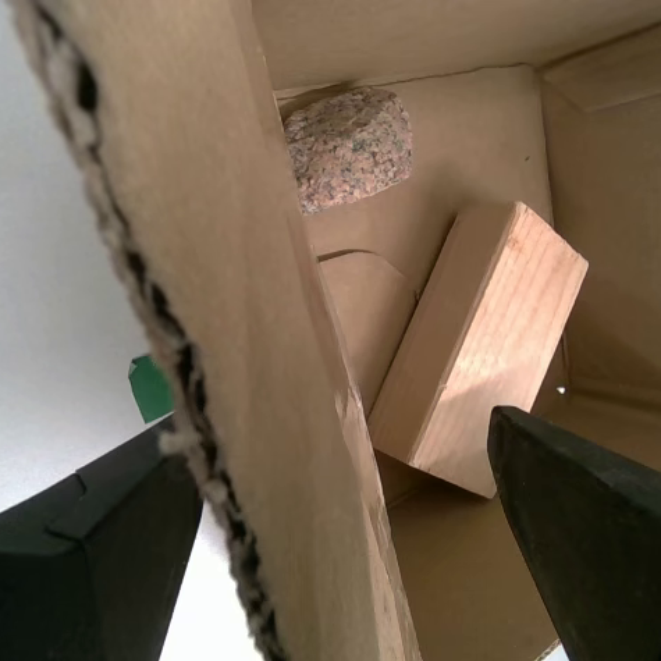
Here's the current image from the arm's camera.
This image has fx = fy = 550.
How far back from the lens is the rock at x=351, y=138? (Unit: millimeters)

Somewhere near 202 millimeters.

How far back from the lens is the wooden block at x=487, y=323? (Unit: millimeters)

Somewhere near 229 millimeters.

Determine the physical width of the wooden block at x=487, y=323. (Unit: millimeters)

I'd put it at 64 millimeters.

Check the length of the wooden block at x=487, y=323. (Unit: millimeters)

I'd say 118 millimeters.

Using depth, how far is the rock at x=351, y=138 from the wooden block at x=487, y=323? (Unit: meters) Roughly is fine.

Close to 0.09 meters.

